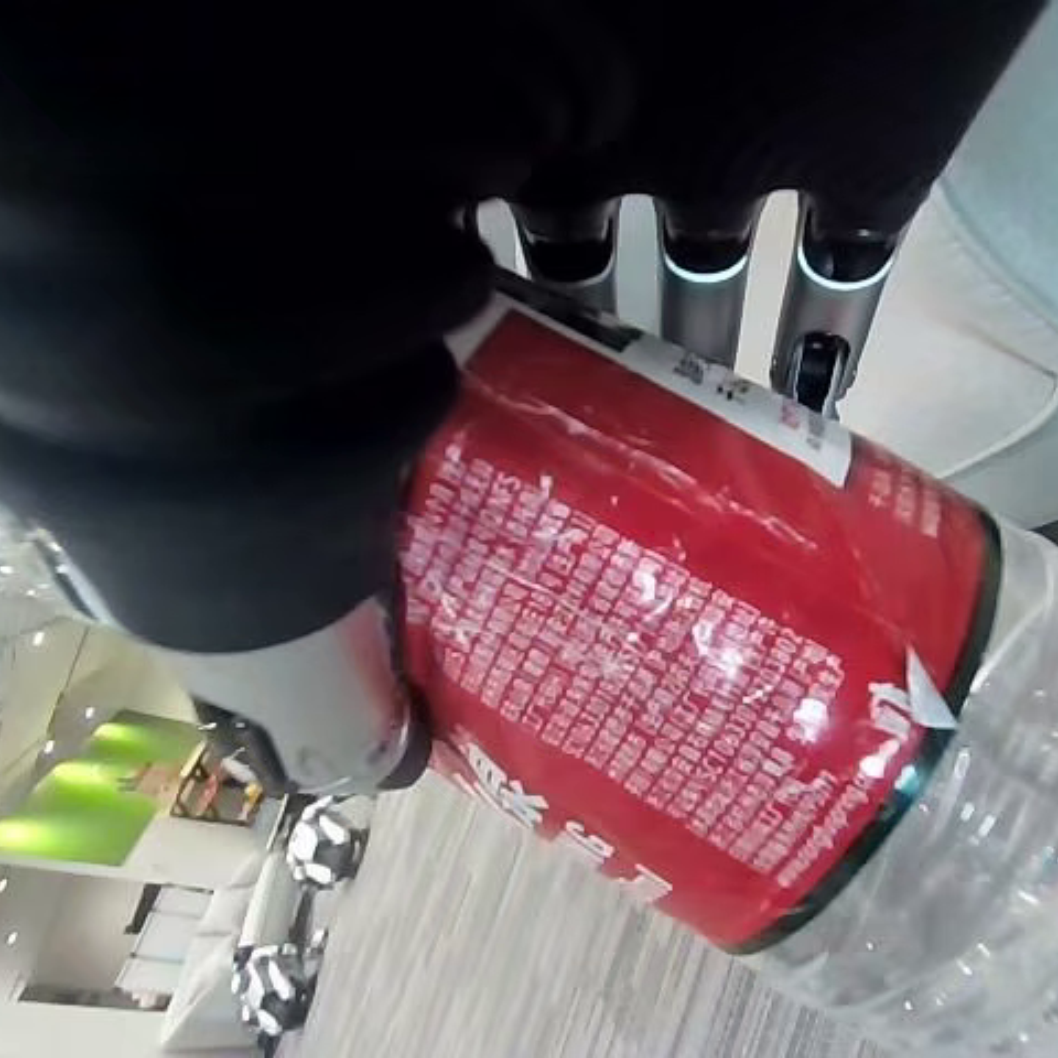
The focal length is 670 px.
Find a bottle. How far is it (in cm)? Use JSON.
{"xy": [829, 710], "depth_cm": 7.1}
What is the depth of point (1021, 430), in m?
0.41
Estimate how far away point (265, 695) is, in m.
0.07
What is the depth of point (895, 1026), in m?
0.08
